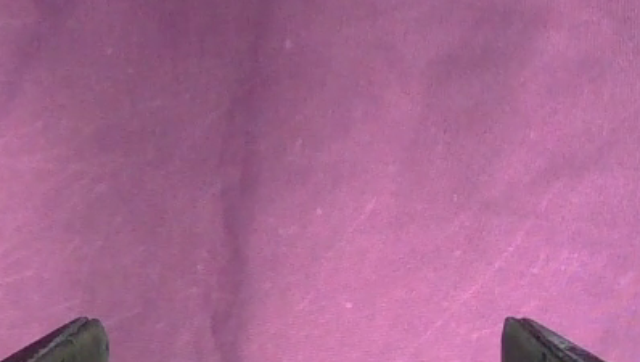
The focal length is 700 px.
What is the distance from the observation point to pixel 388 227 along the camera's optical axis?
23.0 centimetres

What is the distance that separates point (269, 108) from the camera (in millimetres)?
212

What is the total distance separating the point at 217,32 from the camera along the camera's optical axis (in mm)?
202

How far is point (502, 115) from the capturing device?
0.713 ft

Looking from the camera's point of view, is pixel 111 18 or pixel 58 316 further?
pixel 58 316

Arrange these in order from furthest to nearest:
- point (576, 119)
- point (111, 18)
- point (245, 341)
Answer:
point (245, 341)
point (576, 119)
point (111, 18)

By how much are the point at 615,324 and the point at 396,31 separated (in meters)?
0.135

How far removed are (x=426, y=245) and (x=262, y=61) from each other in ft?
0.268

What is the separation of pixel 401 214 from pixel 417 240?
0.011 metres

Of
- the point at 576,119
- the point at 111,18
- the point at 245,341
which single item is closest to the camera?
the point at 111,18

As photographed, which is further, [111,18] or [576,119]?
[576,119]

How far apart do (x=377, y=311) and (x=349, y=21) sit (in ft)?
0.329

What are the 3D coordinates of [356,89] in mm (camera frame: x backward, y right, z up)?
(-212, 11, 27)

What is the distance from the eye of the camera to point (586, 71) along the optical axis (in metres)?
0.214

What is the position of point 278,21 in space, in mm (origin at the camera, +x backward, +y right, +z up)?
(-202, -12, 45)

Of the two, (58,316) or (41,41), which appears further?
(58,316)

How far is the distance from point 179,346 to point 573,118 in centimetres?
15.3

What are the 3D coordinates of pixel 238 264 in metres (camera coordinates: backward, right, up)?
(-0.233, -0.028, -0.028)

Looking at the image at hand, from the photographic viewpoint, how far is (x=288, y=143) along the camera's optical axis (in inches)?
8.54

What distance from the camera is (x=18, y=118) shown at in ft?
0.683

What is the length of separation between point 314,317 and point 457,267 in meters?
0.053

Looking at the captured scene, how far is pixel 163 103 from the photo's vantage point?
0.209 m

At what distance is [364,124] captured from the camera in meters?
0.216
